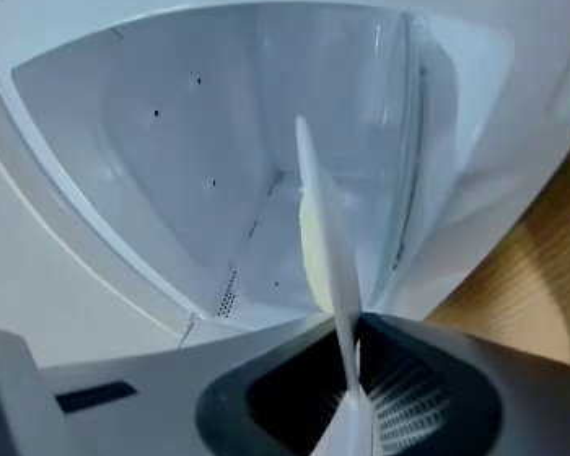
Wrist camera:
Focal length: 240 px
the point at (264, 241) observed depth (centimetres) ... 34
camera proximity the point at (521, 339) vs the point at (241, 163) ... point at (521, 339)
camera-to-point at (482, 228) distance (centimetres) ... 7
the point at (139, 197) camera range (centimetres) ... 18
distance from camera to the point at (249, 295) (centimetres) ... 31
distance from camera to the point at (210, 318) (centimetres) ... 30
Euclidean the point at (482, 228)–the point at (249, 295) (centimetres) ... 27
